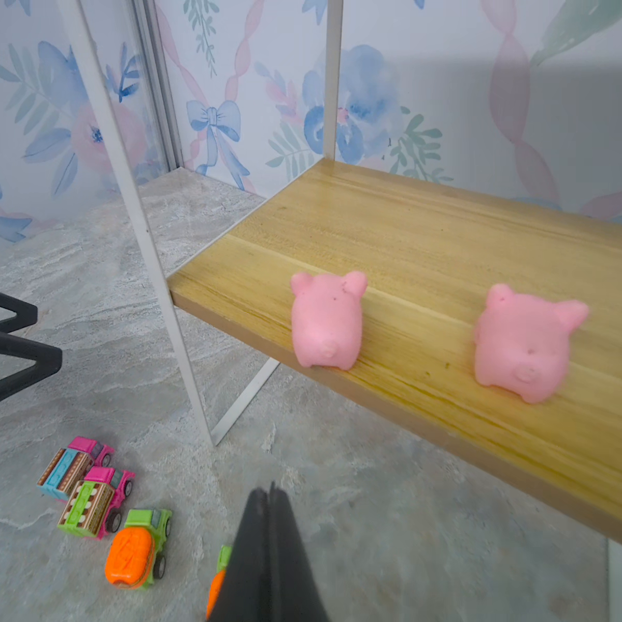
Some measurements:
If the gripper were lined up over the soft pink pig-shaped toy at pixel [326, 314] but meant to reach the green car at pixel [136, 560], which way should it shift in the image, left or right?
left

Is the claim 'the green car is not on the right side of the photo' correct?
yes

Taking the top-left corner as the origin, which would have the maximum y pixel coordinate, the soft pink pig-shaped toy or the green car?
the green car

